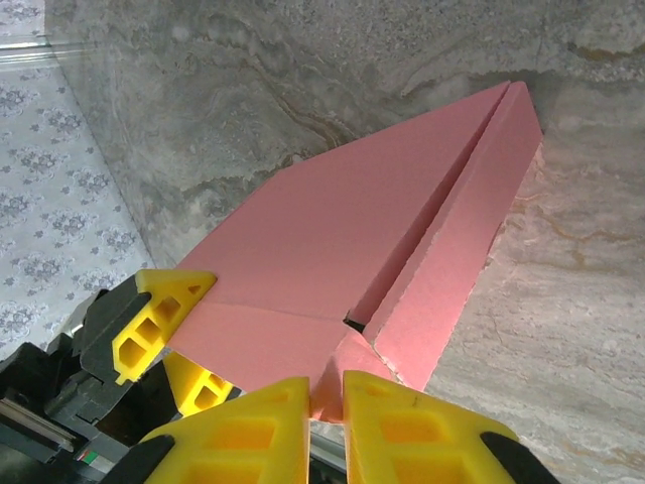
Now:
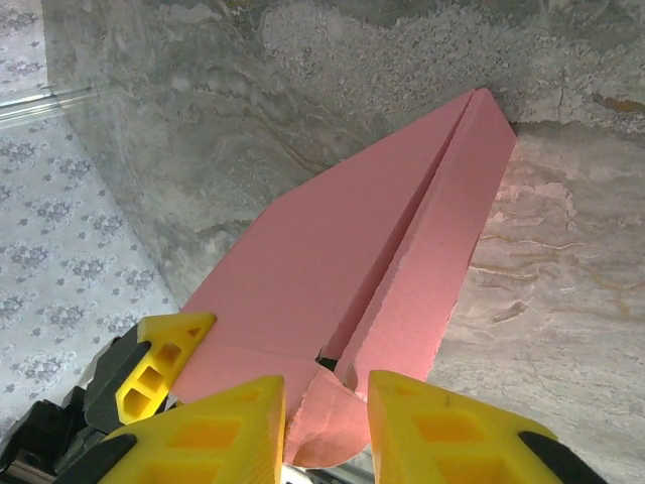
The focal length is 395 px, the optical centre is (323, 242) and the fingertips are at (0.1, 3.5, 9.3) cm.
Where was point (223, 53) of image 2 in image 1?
[226, 1]
